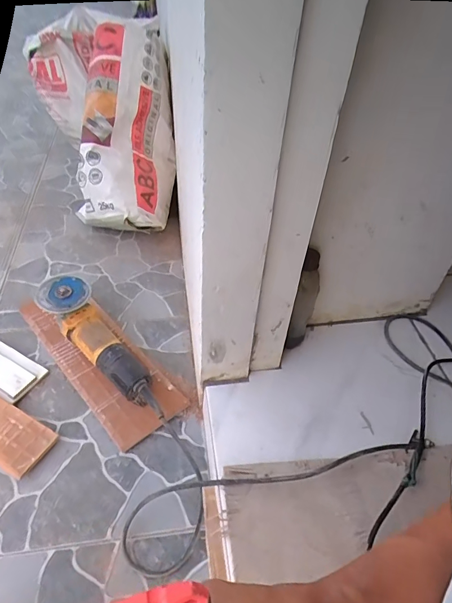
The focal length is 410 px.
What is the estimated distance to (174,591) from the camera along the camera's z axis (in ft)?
0.738

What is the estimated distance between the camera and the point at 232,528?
0.495 metres

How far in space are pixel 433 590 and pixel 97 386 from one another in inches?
22.47

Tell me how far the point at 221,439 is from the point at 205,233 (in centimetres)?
30.3

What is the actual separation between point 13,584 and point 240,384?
15.30 inches

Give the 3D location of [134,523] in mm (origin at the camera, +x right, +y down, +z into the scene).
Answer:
(-127, 309, 571)

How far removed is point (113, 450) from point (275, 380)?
0.905ft

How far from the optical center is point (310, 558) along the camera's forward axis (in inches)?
19.04

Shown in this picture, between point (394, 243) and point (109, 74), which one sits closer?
point (394, 243)

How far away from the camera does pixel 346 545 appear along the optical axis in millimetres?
491

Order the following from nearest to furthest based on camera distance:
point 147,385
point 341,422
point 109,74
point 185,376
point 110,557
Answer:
point 110,557, point 341,422, point 147,385, point 185,376, point 109,74

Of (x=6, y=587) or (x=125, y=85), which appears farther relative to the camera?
(x=125, y=85)

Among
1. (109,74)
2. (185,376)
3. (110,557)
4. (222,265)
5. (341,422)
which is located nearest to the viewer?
(222,265)

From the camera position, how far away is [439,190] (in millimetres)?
555

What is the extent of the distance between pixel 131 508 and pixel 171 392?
191 millimetres

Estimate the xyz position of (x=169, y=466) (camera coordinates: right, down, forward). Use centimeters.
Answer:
(-8.7, 25.3, 63.2)

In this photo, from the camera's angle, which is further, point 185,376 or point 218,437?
point 185,376

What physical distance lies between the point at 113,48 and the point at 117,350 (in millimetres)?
708

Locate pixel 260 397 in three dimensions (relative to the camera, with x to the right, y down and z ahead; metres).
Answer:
(0.053, 0.147, 0.630)

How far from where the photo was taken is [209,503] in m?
0.554

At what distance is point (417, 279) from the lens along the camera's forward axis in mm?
719

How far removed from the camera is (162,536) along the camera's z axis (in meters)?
0.564

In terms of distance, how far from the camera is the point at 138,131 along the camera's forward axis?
0.970 meters
